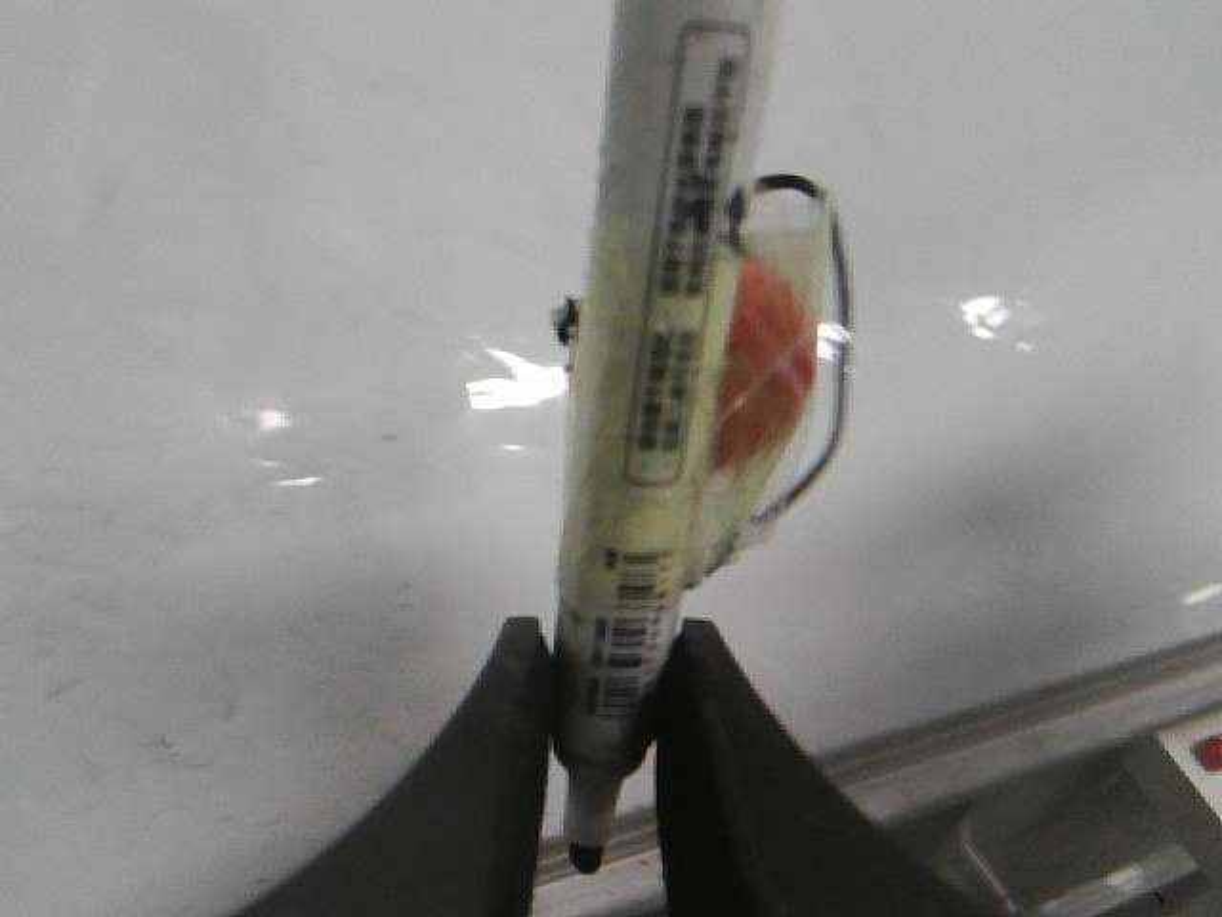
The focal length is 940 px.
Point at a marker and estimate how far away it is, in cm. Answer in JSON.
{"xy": [690, 62], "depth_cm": 7.9}
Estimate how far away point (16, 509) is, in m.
0.151
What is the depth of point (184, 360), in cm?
16.1
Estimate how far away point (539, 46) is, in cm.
18.4
